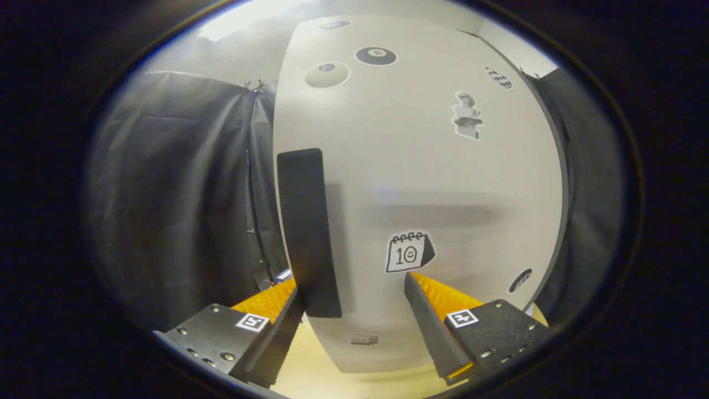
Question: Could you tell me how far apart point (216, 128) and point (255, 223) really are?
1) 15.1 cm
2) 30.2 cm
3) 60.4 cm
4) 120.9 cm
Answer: 3

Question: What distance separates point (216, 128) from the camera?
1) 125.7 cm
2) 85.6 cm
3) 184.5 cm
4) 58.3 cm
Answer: 4

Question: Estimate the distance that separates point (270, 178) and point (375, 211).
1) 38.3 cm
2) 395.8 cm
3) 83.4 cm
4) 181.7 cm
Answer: 3

